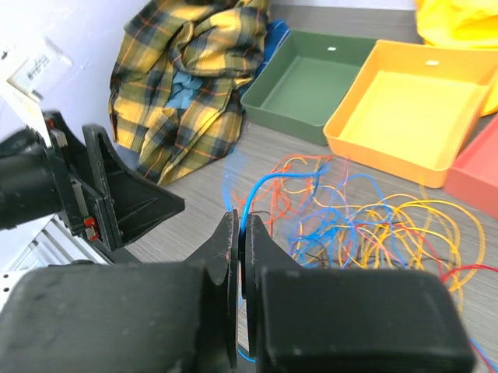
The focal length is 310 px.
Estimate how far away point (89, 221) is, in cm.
25.5
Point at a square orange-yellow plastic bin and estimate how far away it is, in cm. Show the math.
Location: (403, 120)
Opposite edges: (379, 169), (437, 48)
Span in pixels = √((437 - 379)² + (169 - 48)²) = 134 px
Real span ≈ 20.5 cm
Distance from the camera = focal length × real span / span in pixels = 310 × 20.5 / 134 = 47.4 cm
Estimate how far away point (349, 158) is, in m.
0.490
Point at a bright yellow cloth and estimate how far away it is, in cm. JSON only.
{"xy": [448, 23], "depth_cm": 48.8}
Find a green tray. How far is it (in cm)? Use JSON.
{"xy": [303, 85], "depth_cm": 61.6}
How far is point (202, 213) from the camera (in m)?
0.554
